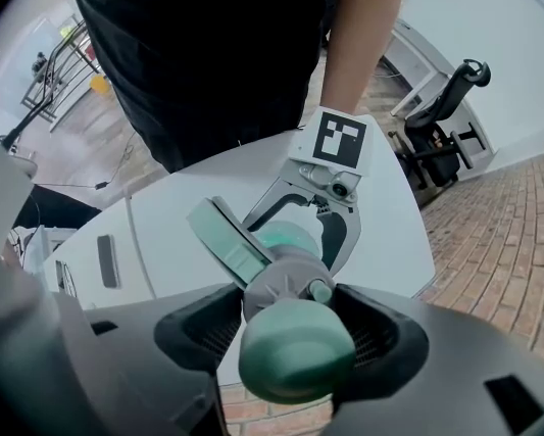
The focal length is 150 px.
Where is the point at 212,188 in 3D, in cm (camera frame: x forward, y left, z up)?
(36.4, 14.6, 7.1)

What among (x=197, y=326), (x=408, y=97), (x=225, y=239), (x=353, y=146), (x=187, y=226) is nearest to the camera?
(x=197, y=326)

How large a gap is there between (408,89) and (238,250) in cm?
304.2

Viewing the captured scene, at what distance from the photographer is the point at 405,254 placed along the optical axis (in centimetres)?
35.1

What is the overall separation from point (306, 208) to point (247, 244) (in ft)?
0.955

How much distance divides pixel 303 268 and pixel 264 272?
0.075ft

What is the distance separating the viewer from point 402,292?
13.30 inches

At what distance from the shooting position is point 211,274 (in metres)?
0.346

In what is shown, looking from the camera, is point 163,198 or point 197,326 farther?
point 163,198

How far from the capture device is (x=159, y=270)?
1.133ft

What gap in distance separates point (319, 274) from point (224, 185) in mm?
333

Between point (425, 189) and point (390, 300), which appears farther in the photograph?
point (425, 189)

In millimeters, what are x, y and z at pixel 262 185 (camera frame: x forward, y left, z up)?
(366, 23, 79)

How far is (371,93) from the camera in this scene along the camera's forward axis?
1295mm

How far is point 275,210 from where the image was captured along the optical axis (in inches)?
7.65

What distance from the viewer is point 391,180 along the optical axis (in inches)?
14.75

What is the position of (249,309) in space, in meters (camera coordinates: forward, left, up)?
(0.105, 0.017, -0.067)

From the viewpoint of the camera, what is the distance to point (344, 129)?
0.137m

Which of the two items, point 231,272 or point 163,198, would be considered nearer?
point 231,272

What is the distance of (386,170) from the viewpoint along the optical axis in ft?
1.239

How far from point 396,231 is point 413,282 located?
17.9 centimetres

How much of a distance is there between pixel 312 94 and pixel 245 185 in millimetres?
1567

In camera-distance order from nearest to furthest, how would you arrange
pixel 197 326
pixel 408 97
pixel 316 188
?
pixel 197 326, pixel 316 188, pixel 408 97
